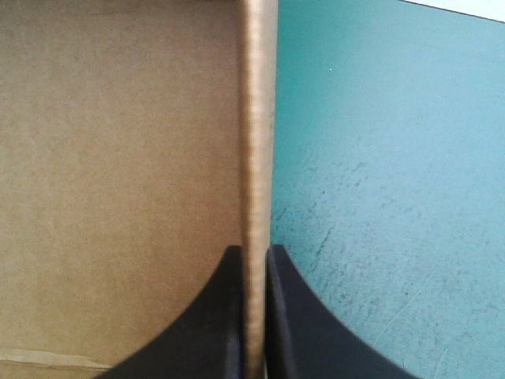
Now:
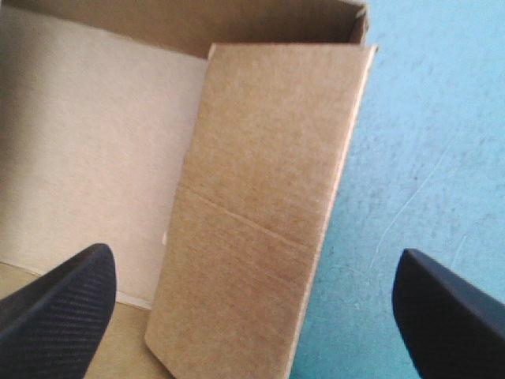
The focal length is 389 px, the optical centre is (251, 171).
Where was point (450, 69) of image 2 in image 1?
[434, 214]
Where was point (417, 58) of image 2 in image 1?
[409, 203]
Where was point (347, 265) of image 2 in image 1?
hidden
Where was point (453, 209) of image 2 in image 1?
[436, 324]
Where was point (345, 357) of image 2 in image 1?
out of view
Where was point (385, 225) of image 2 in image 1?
[380, 329]
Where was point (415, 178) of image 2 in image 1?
[406, 293]
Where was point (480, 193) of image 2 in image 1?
[459, 313]
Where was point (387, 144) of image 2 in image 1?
[384, 263]
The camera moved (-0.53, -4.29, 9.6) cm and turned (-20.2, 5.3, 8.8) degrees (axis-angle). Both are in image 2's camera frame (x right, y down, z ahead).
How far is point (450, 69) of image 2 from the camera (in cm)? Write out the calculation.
Match in image 1: (434, 214)
Lens distortion: small
Without the rotation = (434, 214) rotated by (20.2, -5.3, -8.8) degrees = (391, 50)
Disparity in x = 391 - 450 = -59 px
Pixels from centre = 391 - 251 = 140 px
Depth = (focal length · move right - pixels from centre · move ahead) / disparity = (389 · (-0.53) - 140 · 9.6) / (-59) = (-206.17 - 1344) / (-59) = -1550.17 / (-59) = 26.3 cm
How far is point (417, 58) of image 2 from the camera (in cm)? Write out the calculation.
Match in image 1: (409, 203)
Lens distortion: small
Without the rotation = (409, 203) rotated by (20.2, -5.3, -8.8) degrees = (367, 42)
Disparity in x = 367 - 417 = -50 px
Pixels from centre = 367 - 251 = 116 px
Depth = (focal length · move right - pixels from centre · move ahead) / disparity = (389 · (-0.53) - 116 · 9.6) / (-50) = (-206.17 - 1113.6) / (-50) = -1319.77 / (-50) = 26.4 cm
